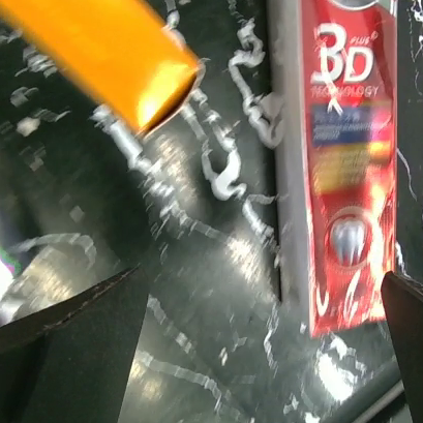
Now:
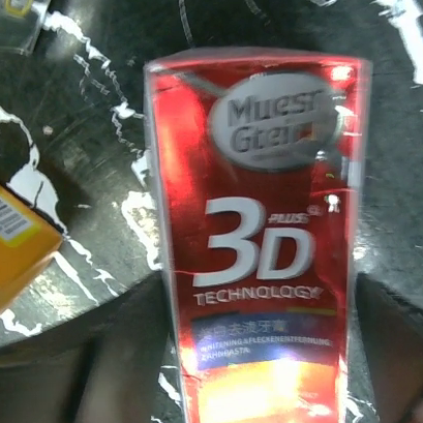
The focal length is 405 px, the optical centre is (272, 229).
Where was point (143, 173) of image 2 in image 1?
[245, 38]
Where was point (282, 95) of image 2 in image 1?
out of view
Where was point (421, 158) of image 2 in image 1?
[408, 41]
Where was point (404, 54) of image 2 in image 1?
out of view
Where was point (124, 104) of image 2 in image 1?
out of view
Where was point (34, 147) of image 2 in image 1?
[176, 12]
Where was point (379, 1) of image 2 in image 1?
out of view
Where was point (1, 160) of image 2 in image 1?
hidden
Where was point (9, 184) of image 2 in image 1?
hidden
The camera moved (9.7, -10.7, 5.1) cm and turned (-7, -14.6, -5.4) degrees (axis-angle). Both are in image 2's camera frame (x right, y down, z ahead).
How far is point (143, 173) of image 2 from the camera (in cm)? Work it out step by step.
Same point in image 1: (245, 38)
Lens distortion: small
Corrected for the turn = (245, 38) rotated by (7, 14.6, 5.4) degrees = (373, -29)
Parallax in x = 373 - 143 = 230 px
Pixels from centre = 373 - 272 = 101 px
Depth = (focal length * move right - pixels from centre * move ahead) / parallax = (405 * 9.7 - 101 * 5.1) / 230 = (3928.5 - 515.1) / 230 = 3413.4 / 230 = 14.8 cm
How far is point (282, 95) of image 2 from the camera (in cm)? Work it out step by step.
Same point in image 1: out of view, so can't triangulate
Estimated depth: about 10.5 cm
